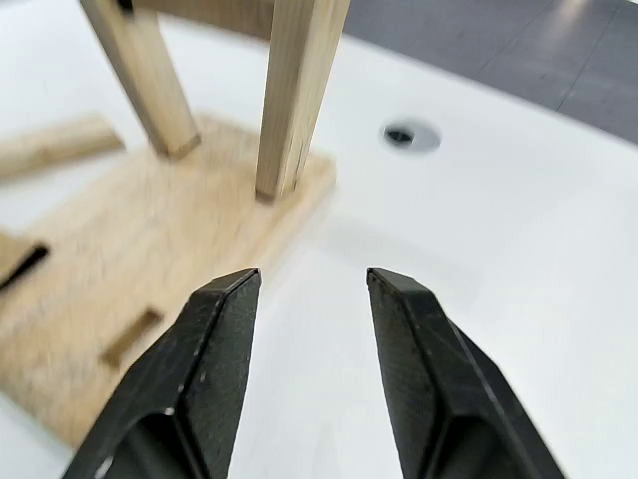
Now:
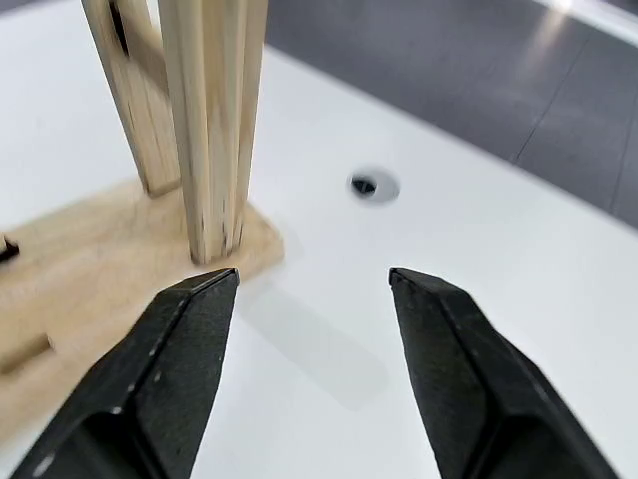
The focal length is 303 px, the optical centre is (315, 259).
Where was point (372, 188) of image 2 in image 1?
[408, 138]
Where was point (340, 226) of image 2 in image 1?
[375, 179]
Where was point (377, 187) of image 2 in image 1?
[414, 137]
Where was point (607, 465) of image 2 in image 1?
on the gripper
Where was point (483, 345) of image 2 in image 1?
on the gripper
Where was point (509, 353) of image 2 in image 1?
on the gripper
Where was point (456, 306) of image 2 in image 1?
on the gripper
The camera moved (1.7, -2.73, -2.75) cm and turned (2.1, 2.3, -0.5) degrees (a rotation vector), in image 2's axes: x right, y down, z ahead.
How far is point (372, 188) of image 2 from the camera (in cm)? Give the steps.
Same point in image 1: (408, 138)
Lens distortion: small
Corrected for the turn = (408, 138) rotated by (-2.1, -2.3, 0.5) degrees = (395, 153)
Shift in y = 153 - 188 = -35 px
Pixels from centre = 153 - 259 = -106 px
Depth = (focal length × move down - pixels from centre × move ahead) / shift = (303 × (-2.73) - (-106) × (-2.75)) / (-35) = (-827.19 - 291.5) / (-35) = -1118.69 / (-35) = 32.0 cm
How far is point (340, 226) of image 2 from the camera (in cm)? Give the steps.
Same point in image 1: (375, 179)
Lens distortion: small
Corrected for the turn = (375, 179) rotated by (-2.1, -2.3, 0.5) degrees = (363, 192)
Shift in y = 192 - 226 = -34 px
Pixels from centre = 192 - 259 = -67 px
Depth = (focal length × move down - pixels from centre × move ahead) / shift = (303 × (-2.73) - (-67) × (-2.75)) / (-34) = (-827.19 - 184.25) / (-34) = -1011.44 / (-34) = 29.7 cm
